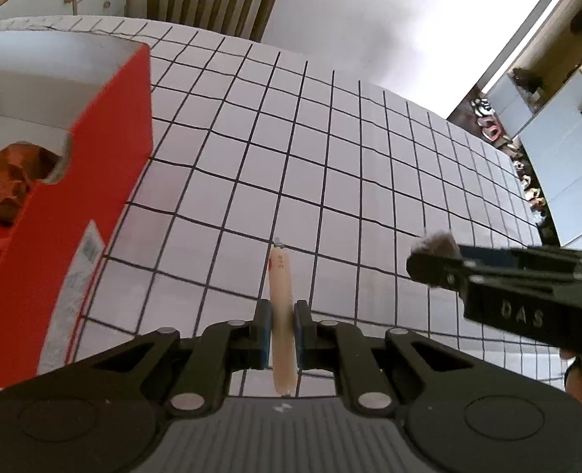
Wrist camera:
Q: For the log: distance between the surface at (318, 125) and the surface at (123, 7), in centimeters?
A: 92.5
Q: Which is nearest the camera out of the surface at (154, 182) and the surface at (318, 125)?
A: surface at (154, 182)
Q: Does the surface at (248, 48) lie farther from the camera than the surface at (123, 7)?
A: nope
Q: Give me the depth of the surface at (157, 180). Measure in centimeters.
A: 22.9
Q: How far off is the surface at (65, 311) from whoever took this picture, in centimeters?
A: 14.4
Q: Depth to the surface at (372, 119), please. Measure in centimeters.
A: 34.7
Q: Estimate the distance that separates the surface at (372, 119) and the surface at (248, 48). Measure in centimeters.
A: 17.5
